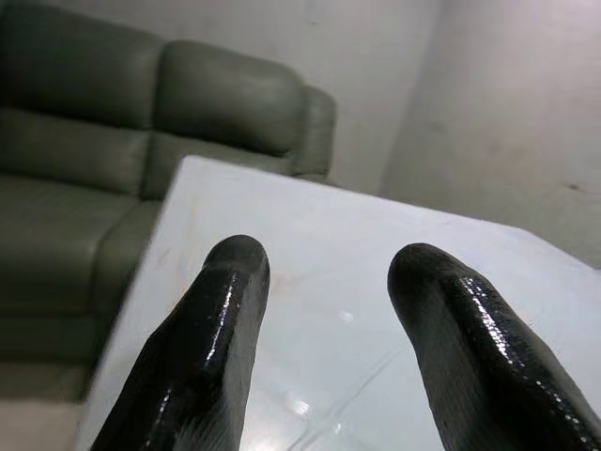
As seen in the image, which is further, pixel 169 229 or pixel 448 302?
pixel 169 229

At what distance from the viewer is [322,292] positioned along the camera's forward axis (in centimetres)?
37.4

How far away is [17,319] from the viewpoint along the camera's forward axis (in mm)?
824

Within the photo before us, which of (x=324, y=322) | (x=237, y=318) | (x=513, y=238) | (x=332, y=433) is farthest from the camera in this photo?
(x=513, y=238)

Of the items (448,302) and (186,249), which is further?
(186,249)

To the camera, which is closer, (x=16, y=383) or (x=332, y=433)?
(x=332, y=433)

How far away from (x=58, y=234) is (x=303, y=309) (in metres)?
0.740

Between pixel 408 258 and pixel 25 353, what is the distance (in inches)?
41.85

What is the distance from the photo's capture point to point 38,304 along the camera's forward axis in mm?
813

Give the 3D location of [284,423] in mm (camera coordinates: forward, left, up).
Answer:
(226, 12, -118)

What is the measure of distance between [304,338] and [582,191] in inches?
33.42

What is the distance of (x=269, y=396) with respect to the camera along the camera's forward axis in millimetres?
241

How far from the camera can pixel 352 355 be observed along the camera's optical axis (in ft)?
0.979

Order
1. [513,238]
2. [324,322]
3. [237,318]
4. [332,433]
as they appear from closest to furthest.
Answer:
1. [237,318]
2. [332,433]
3. [324,322]
4. [513,238]

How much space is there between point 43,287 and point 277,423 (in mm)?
791

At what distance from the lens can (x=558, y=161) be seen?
35.64 inches

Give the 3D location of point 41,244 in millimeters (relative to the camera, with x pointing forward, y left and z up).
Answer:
(809, 563, -42)

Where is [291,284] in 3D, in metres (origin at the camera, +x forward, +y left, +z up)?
(0.374, 0.012, -0.058)

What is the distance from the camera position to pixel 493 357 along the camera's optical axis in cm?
6.0

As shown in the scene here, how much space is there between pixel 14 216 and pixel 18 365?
36.9 cm

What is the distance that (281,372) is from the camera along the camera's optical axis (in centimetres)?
26.2

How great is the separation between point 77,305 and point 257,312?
2.957 feet

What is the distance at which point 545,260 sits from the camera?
2.386 feet
